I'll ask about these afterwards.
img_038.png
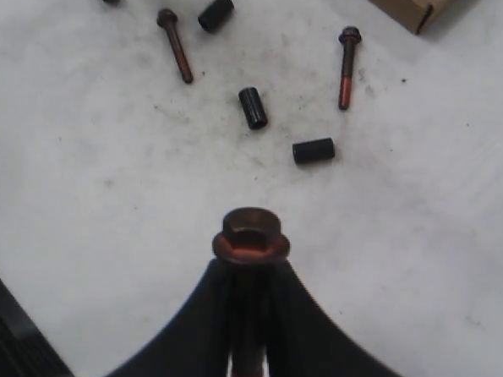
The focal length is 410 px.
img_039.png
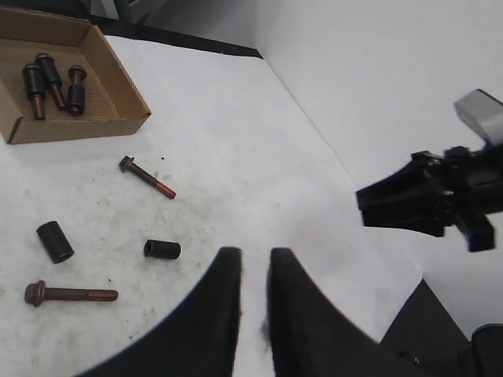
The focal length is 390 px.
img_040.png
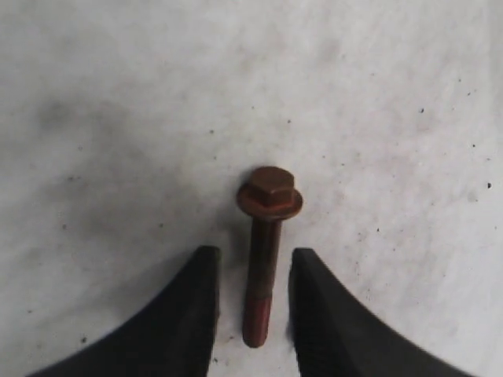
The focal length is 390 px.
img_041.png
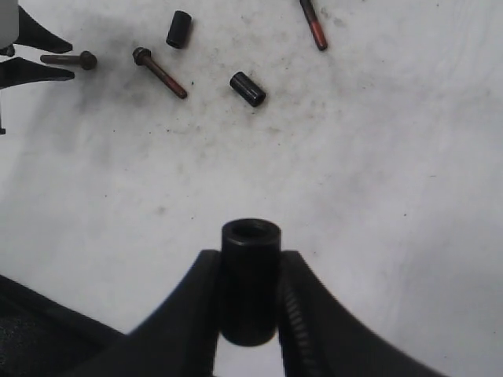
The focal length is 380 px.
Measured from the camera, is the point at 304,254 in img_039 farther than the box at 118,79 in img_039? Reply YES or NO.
YES
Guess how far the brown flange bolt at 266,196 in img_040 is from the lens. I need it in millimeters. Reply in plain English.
Approximately 111 millimetres.
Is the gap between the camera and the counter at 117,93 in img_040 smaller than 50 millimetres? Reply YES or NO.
NO
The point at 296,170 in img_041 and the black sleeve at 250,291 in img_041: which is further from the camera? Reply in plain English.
The point at 296,170 in img_041 is deeper.
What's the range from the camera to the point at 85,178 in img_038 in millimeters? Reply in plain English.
Its depth is about 381 millimetres.
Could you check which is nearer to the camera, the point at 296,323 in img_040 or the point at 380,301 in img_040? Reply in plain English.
It looks like the point at 296,323 in img_040 is nearer.
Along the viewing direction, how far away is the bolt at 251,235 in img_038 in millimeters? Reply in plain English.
It's 109 millimetres away.
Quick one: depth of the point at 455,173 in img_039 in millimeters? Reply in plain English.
341 millimetres, roughly.
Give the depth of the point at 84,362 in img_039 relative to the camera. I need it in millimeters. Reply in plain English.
Its depth is about 308 millimetres.
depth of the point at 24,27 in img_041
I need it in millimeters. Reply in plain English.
The point at 24,27 in img_041 sits about 361 millimetres away.
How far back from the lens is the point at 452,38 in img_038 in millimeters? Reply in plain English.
Around 377 millimetres.
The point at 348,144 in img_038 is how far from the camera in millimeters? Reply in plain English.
Around 364 millimetres.
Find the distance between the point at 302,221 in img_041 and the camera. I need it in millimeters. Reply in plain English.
347 millimetres from the camera.
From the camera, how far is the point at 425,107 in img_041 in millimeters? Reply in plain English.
Somewhere near 336 millimetres.
